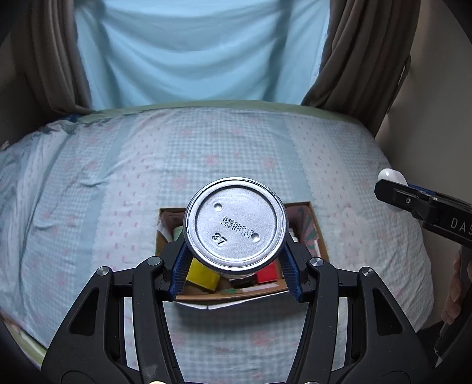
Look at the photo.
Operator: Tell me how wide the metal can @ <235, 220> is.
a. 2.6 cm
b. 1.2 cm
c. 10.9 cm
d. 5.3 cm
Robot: d. 5.3 cm
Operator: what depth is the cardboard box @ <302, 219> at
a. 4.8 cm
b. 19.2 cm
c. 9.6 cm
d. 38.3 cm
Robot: d. 38.3 cm
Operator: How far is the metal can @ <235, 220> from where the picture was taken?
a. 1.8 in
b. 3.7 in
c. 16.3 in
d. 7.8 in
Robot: b. 3.7 in
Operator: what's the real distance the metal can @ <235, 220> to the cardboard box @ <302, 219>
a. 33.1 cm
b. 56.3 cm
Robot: a. 33.1 cm
